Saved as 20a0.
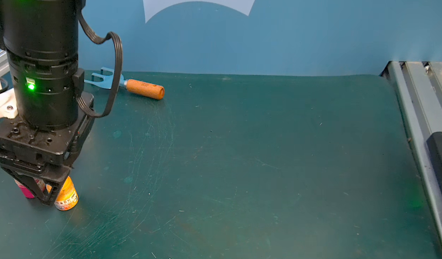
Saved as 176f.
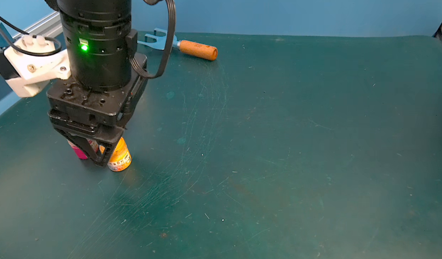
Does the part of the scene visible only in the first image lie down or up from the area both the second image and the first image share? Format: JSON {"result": "up"}
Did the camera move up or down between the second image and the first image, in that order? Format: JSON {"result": "up"}
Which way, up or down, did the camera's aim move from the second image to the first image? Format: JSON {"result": "up"}
